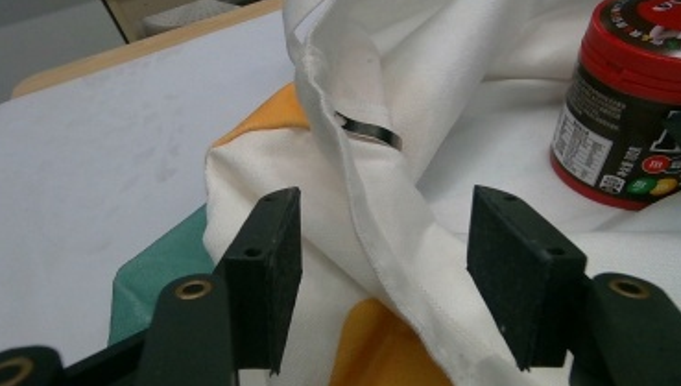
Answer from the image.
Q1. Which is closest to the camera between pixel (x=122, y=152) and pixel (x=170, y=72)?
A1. pixel (x=122, y=152)

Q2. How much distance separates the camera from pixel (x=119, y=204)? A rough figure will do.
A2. 23 centimetres

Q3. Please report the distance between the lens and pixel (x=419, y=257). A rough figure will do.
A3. 14 centimetres

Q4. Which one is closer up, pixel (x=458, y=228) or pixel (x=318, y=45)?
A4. pixel (x=318, y=45)

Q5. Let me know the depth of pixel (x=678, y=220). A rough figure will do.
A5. 16 centimetres

